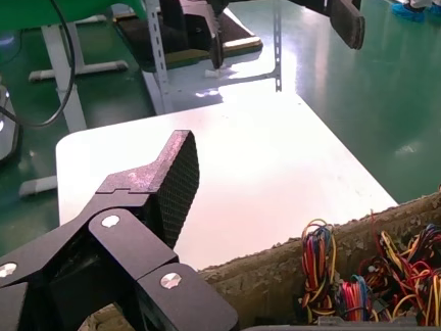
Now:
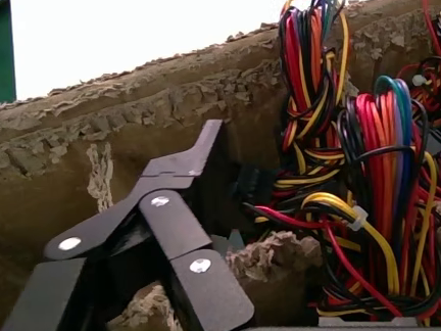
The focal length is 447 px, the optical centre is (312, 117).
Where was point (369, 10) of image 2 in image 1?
[344, 230]
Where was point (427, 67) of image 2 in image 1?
[375, 261]
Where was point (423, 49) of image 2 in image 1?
[374, 249]
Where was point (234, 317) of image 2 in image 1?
on the gripper
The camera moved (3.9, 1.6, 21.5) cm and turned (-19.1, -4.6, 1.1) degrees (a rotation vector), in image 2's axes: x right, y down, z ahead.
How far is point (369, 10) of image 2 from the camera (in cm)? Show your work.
Match in image 1: (344, 230)
Lens distortion: small
Corrected for the turn = (344, 230) rotated by (19.1, 4.6, -1.1) degrees = (380, 78)
Disparity in y = 78 - 10 = 68 px
Pixels from centre = 78 - 117 = -39 px
Depth = (focal length * move down - pixels from centre * move ahead) / disparity = (447 * 1.6 - (-39) * 21.5) / 68 = (715.2 - (-838.5)) / 68 = 1553.7 / 68 = 22.8 cm
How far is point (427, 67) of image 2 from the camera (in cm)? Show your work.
Match in image 1: (375, 261)
Lens distortion: small
Corrected for the turn = (375, 261) rotated by (19.1, 4.6, -1.1) degrees = (410, 107)
Disparity in y = 107 - 67 = 40 px
Pixels from centre = 107 - 117 = -10 px
Depth = (focal length * move down - pixels from centre * move ahead) / disparity = (447 * 1.6 - (-10) * 21.5) / 40 = (715.2 - (-215)) / 40 = 930.2 / 40 = 23.3 cm
